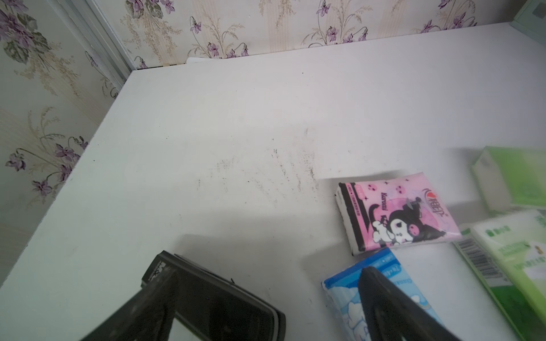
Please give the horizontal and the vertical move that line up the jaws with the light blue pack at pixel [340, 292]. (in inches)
Go 1.8 inches right and 1.5 inches down.
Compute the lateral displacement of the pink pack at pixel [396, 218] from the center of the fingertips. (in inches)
3.8 inches right.
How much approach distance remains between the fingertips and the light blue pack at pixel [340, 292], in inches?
0.6 inches from the fingertips.
